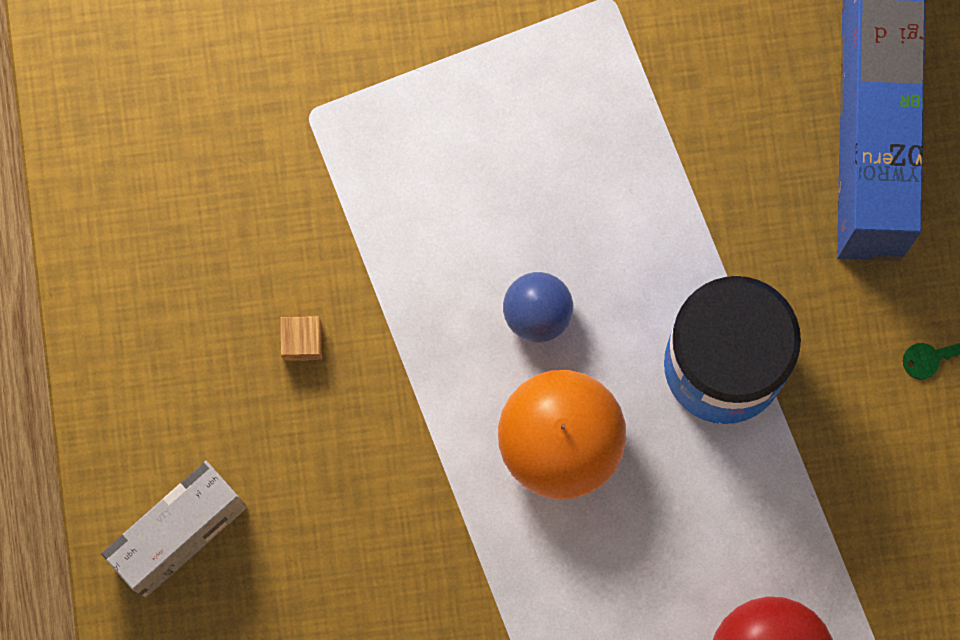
How far is the block at column 301, row 338 from me, looking through this camera?
1.89m.
What's the camera depth reading for point column 531, row 414?
1.84m.
How far is the can at column 731, row 349 from where the picture was taken?
1.80m.
The ball at column 538, row 307 is how far from the camera?
1.87m.
For this image, determine the depth of point column 518, row 488.
1.90m.
